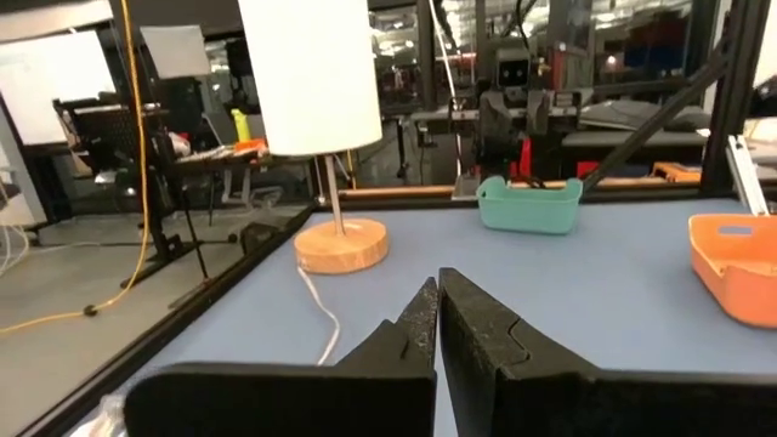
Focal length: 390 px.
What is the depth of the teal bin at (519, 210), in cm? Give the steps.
Real size ≈ 14.7 cm
Edges: (478, 203), (578, 206)
Apparent size = √((578 − 478)² + (206 − 203)²) = 100 px
Depth = focal length × real size / apparent size = 390 × 14.7 / 100 = 57.3 cm
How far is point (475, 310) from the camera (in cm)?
8.0
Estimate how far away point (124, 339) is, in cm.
210.9
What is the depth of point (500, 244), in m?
0.59
